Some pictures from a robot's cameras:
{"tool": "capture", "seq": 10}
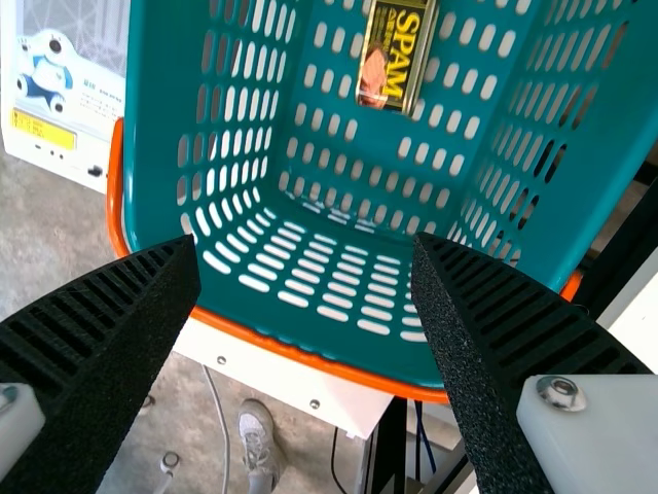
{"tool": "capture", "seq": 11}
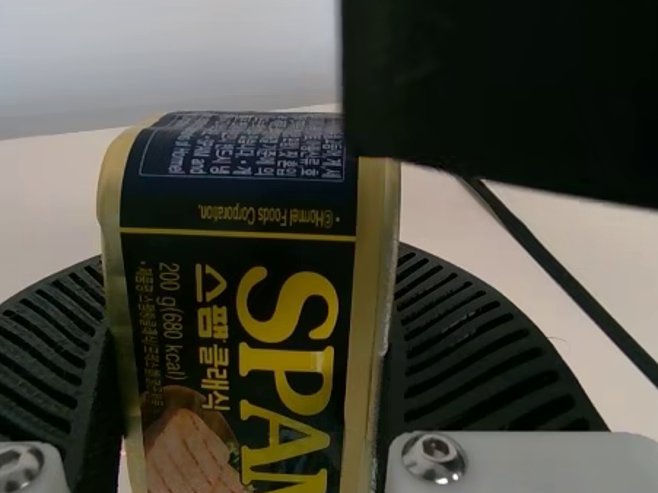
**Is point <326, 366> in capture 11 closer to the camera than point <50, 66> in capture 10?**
Yes.

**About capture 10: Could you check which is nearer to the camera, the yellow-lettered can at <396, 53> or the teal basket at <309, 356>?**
The teal basket.

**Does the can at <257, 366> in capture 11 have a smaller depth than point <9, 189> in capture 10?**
Yes.

